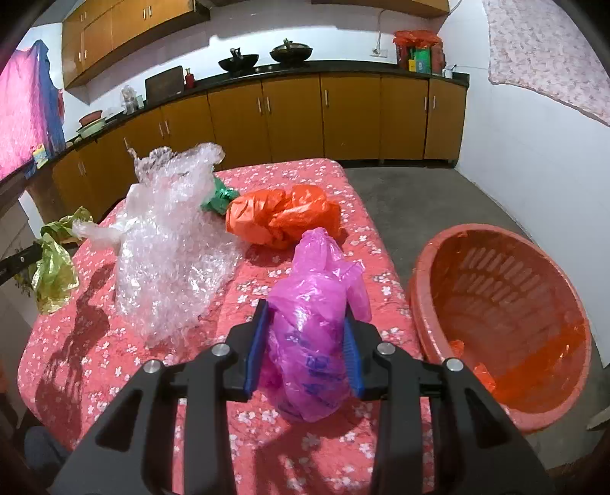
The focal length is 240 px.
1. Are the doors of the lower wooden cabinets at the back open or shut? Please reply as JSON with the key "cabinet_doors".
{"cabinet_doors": "shut"}
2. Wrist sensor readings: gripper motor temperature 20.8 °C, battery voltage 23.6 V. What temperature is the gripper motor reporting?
The gripper motor is reporting 20.8 °C.
3. Which is closer: the small green bag seen at (217, 198), the orange bag seen at (282, 217)?
Closer: the orange bag
4. Is the pink plastic bag seen at (317, 305) farther from the camera than the spot at (244, 97)? Answer yes or no.
No.
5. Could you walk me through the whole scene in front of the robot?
A black gripper with blue pads is at a table covered with a red floral cloth, where several crumpled plastic bags are lying. A reddish plastic basket stands to the right of the table. Behind them, wooden cabinets with a dark countertop run along white walls, with two dark pans on top.
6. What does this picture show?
It shows a robotic gripper at a cloth-covered table of crumpled plastic bags in a kitchen, with a plastic basket beside it.
